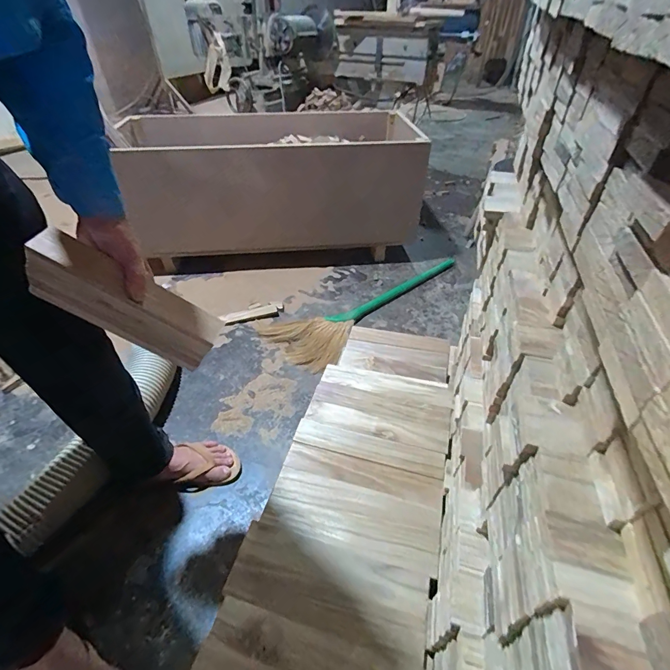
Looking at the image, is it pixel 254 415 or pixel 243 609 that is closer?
pixel 243 609

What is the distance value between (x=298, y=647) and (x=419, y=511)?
0.729 ft

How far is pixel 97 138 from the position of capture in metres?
0.462

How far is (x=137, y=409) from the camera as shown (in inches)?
30.97

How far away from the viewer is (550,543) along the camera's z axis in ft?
0.673

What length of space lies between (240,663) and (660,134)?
1.869 ft

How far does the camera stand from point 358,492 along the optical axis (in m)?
0.547

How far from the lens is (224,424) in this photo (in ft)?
3.473

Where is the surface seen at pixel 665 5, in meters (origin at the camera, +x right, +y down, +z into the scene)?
(0.101, -0.100, 0.111)

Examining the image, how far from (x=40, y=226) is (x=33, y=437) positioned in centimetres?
75.3

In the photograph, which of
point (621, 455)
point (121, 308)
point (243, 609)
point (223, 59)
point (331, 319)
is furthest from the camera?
point (223, 59)

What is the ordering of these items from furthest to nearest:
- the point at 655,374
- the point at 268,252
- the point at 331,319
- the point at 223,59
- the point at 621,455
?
the point at 223,59, the point at 268,252, the point at 331,319, the point at 621,455, the point at 655,374

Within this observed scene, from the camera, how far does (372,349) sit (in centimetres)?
92.3

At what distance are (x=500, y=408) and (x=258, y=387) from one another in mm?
907

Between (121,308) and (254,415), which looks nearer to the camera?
(121,308)

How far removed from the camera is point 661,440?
4.63 inches

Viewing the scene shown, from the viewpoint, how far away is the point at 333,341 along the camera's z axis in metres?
1.288

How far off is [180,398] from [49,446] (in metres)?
0.348

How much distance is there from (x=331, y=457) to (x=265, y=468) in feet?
1.400

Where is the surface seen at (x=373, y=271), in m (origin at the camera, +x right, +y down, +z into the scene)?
(0.180, -0.299, 1.703)

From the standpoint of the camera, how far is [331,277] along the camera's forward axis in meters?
1.663

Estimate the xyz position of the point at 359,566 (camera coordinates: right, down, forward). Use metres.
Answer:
(0.032, 0.302, 0.473)

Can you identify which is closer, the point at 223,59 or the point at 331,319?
the point at 331,319
